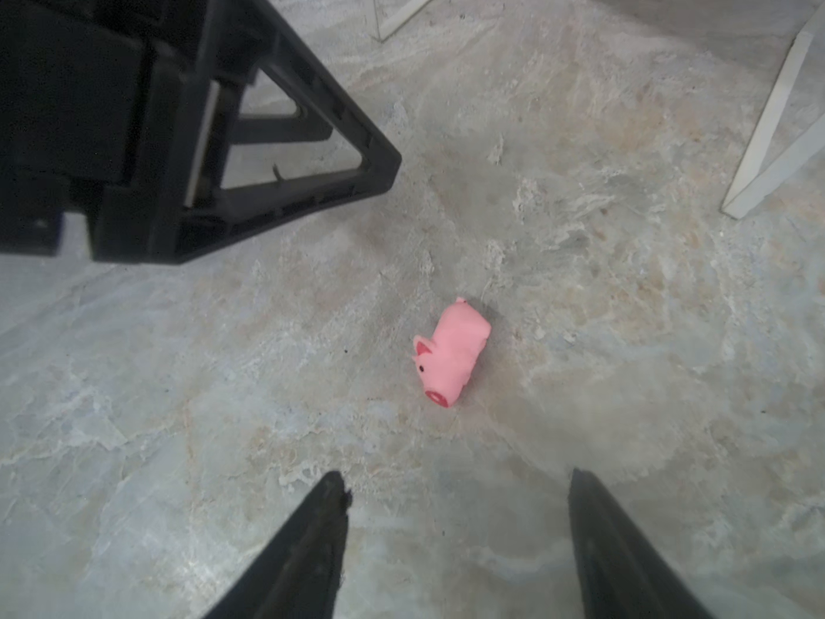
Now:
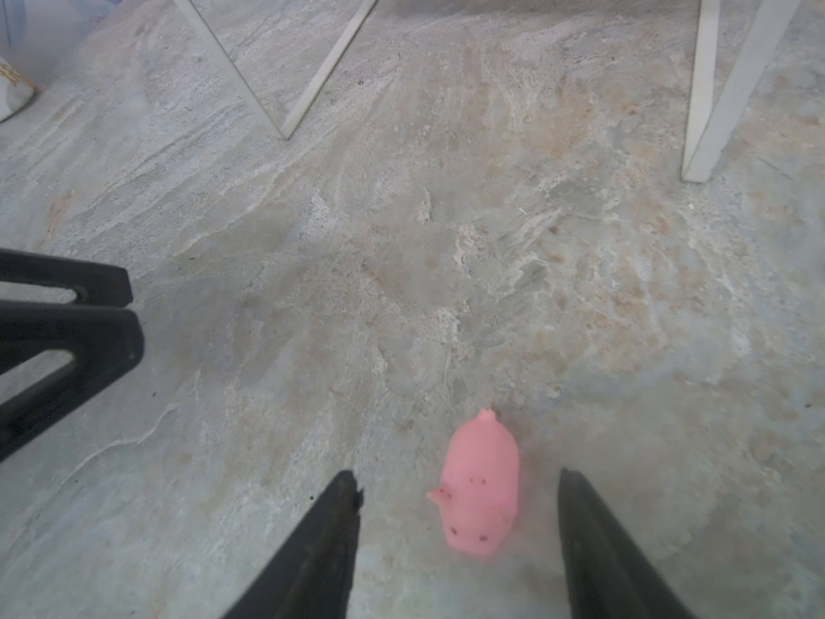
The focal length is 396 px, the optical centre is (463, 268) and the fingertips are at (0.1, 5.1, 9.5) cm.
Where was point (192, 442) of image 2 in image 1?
[243, 272]
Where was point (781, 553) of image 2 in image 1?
[711, 504]
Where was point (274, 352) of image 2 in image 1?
[333, 224]
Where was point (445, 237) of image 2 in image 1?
[508, 182]
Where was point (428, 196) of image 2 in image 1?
[502, 143]
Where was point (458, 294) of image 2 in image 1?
[509, 234]
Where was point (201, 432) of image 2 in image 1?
[253, 267]
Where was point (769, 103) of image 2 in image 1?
[808, 177]
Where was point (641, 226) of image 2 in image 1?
[677, 234]
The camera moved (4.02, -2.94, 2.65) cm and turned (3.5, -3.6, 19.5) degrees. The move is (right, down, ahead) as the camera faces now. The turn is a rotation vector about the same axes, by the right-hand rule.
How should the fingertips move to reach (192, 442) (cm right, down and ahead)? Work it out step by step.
Match in image 1: (243, 272)
Lens distortion: small
With the camera's turn undone = (243, 272) rotated by (-3.5, 3.6, -19.5) degrees = (290, 363)
Parallax in x = 290 - 192 = 98 px
Pixels from centre = 290 - 463 = -173 px
Depth = (focal length * move right - pixels from centre * move ahead) / parallax = (396 * 4.02 - (-173) * 2.65) / 98 = (1591.92 - (-458.45)) / 98 = 2050.37 / 98 = 20.9 cm
Right of the camera: about -14.3 cm
Down from the camera: about 8.6 cm
Offset = (right, down, depth) - fingertips = (-14.3, 8.6, 20.9) - (0.1, 5.1, 9.5) = (-14.4, 3.5, 11.4) cm
If I closed now, would that point be between the fingertips? no
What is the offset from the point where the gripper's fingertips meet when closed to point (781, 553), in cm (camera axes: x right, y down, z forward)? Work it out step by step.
Match in image 1: (711, 504)
Lens distortion: small
With the camera's turn undone = (711, 504) rotated by (-3.5, 3.6, -19.5) degrees = (832, 440)
Parallax in y = 440 - 553 = -113 px
Pixels from centre = 440 - 268 = 172 px
Depth = (focal length * move down - pixels from centre * move ahead) / parallax = (396 * (-2.94) - 172 * 2.65) / (-113) = (-1164.24 - 455.8) / (-113) = -1620.04 / (-113) = 14.3 cm
Right of the camera: about 11.6 cm
Down from the camera: about 9.6 cm
Offset = (right, down, depth) - fingertips = (11.6, 9.6, 14.3) - (0.1, 5.1, 9.5) = (11.5, 4.5, 4.8) cm
If I closed now, would that point be between the fingertips? no
